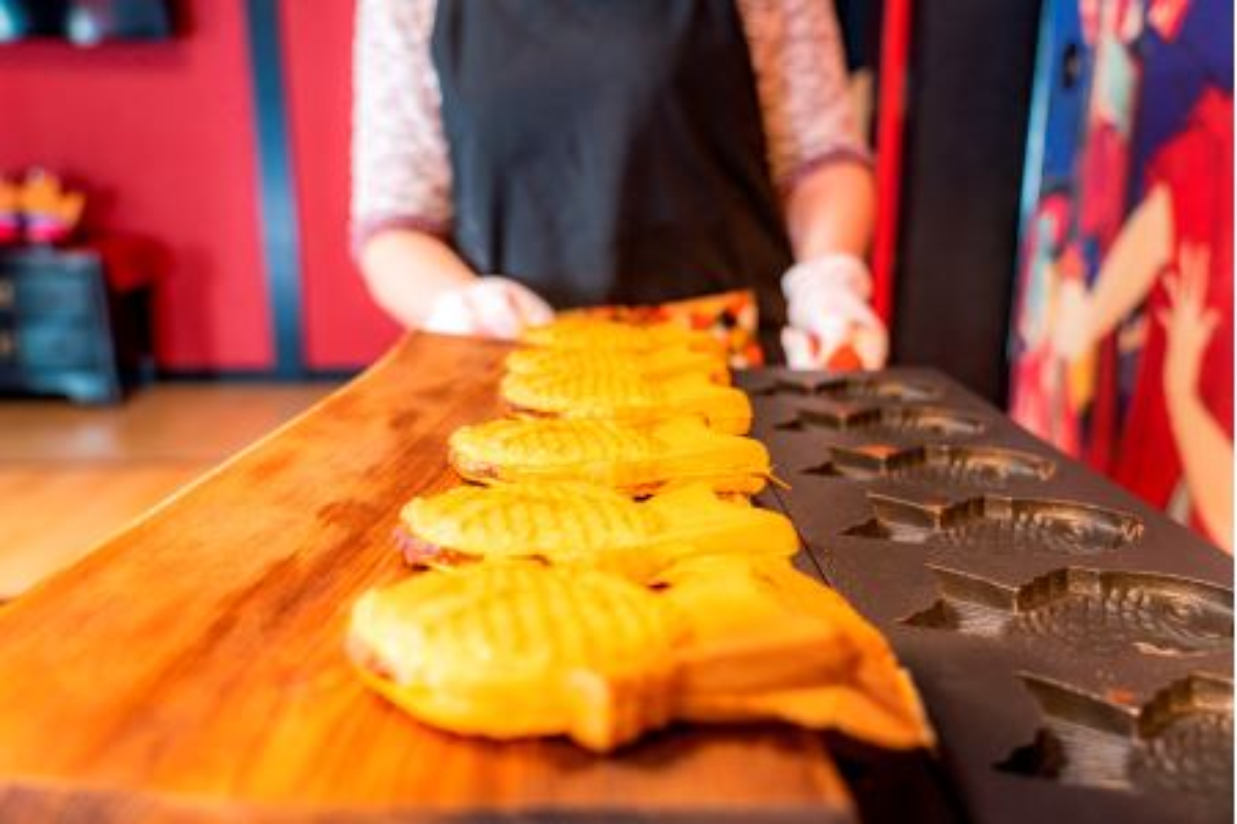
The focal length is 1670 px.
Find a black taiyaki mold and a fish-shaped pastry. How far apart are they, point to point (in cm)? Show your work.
Black taiyaki mold: pixel (999, 525), depth ≈ 67.2 cm
Fish-shaped pastry: pixel (630, 652), depth ≈ 49.4 cm
Offset in the image plane ≈ 15.1 cm
Depth offset = 67.2 - 49.4 = 17.8 cm
Total distance = √(offset in the image plane² + depth offset²) = √(15.1² + 17.8²) = 23.3 cm
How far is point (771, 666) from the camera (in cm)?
49.3
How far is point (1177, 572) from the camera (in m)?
0.617
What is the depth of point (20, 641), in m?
0.525
